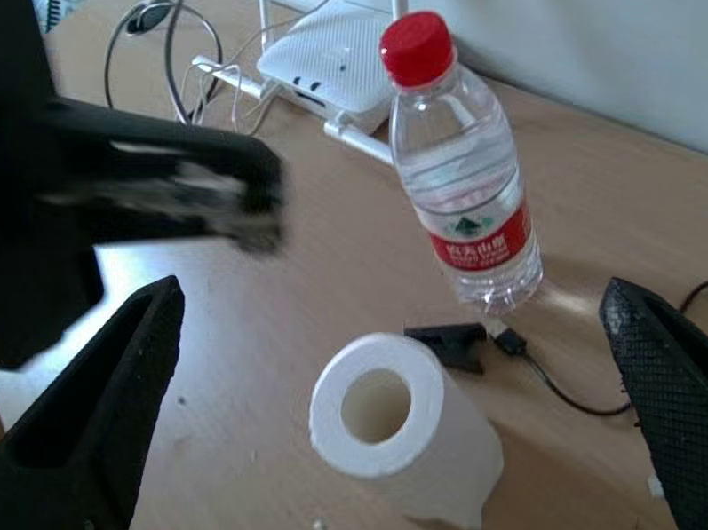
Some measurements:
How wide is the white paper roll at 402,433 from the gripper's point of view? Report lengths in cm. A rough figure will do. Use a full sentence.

The width across the white paper roll at 402,433 works out to 7 cm.

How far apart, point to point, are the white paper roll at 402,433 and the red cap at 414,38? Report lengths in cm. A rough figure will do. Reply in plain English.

Straight-line distance, the white paper roll at 402,433 to the red cap at 414,38: 19 cm.

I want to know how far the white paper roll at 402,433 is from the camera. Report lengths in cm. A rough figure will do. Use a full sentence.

The white paper roll at 402,433 sits 28 cm from the camera.

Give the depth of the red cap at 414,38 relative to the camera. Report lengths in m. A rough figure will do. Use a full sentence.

The camera is separated from the red cap at 414,38 by 0.27 m.

